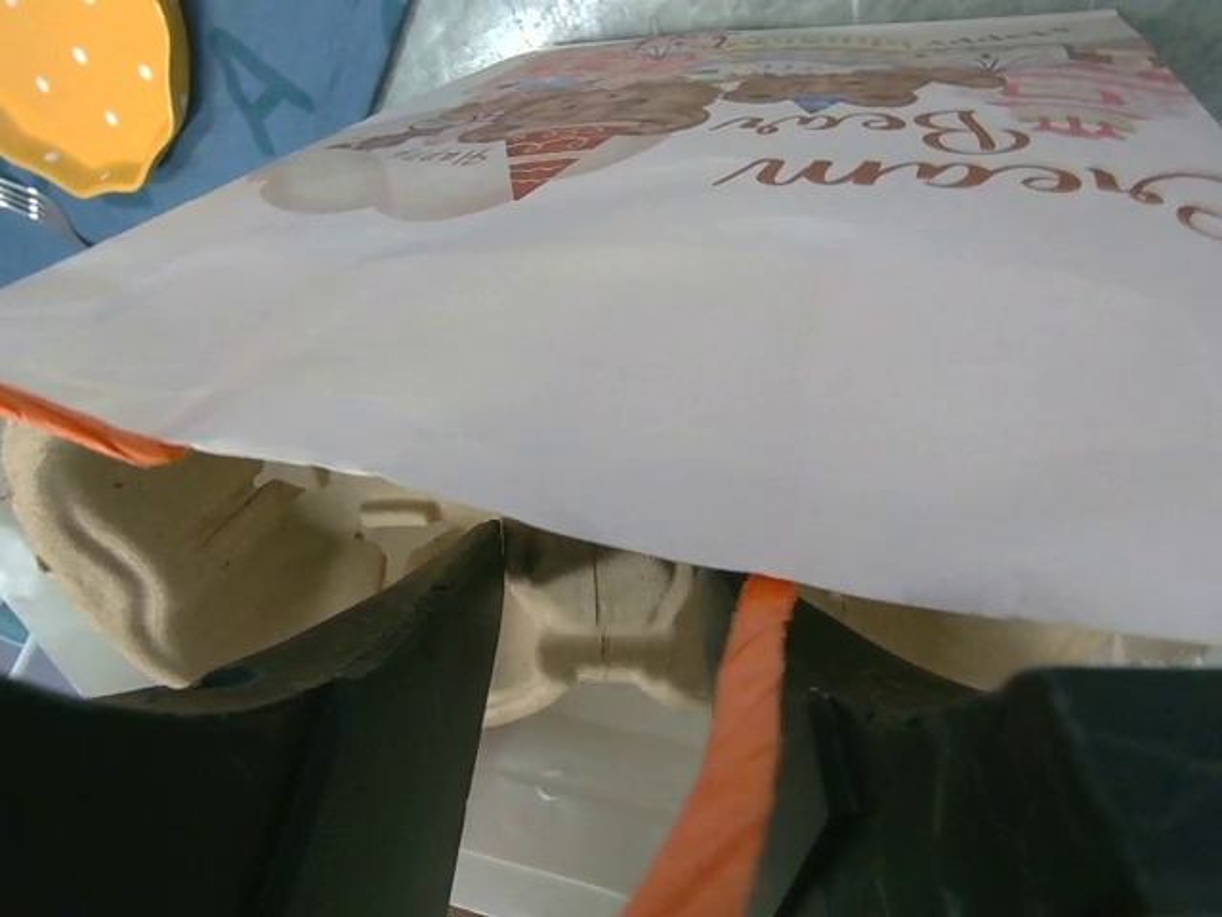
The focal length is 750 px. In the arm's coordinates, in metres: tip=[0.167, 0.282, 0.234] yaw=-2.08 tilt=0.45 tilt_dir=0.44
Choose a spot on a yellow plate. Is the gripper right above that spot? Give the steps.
Yellow plate: pixel (96, 77)
Going straight down, the gripper lands at: (598, 547)
Offset right in the image ≈ -0.374 m
Offset up in the image ≈ 0.038 m
Image right, in the arm's axes = (cos(yaw), sin(yaw)) = (cos(-2.08), sin(-2.08)) = (-0.487, -0.873)
Image up, in the arm's axes = (-sin(yaw), cos(yaw)) = (0.873, -0.487)
Move = offset right × image right + offset up × image up = -0.374 × (-0.487, -0.873) + 0.038 × (0.873, -0.487) = (0.215, 0.308) m
New position = tip + move = (0.167, 0.282) + (0.215, 0.308) = (0.382, 0.590) m
Length of the move = √(0.215² + 0.308²) = 0.376 m
Lined up (within 0.02 m)? 0.376 ≥ 0.02, so no
